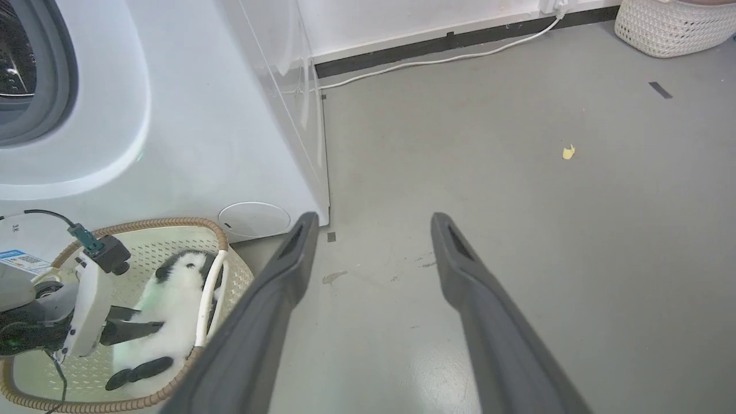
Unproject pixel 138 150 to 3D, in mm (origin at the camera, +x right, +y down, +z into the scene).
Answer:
(-292, -97, 347)

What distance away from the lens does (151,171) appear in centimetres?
37.5

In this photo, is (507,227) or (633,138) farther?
(633,138)

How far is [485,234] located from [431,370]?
26.9cm

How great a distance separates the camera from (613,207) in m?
0.54

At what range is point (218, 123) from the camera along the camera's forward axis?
0.34 m

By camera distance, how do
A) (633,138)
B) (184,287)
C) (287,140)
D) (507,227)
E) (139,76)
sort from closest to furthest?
(139,76), (287,140), (184,287), (507,227), (633,138)

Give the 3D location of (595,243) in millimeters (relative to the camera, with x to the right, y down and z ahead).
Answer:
(411, 30, 508)

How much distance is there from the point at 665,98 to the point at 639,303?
0.59 metres

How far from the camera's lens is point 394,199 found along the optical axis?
0.61 m

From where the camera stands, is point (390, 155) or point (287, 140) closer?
point (287, 140)

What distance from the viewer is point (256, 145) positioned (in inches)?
14.57

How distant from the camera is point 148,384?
1.195 feet

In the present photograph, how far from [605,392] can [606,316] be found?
115 millimetres

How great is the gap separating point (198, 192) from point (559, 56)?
3.240 ft

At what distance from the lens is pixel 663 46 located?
717mm

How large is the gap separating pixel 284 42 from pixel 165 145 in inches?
10.77

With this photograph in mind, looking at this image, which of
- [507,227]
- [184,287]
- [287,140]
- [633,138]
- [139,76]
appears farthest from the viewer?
[633,138]

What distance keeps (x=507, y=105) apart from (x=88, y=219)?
887 mm

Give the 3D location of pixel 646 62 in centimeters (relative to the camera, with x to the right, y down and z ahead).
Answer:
(76.6, -45.6, 75.0)

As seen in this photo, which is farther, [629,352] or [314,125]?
[314,125]

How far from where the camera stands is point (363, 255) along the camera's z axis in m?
0.56

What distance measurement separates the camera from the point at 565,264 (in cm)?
49.6
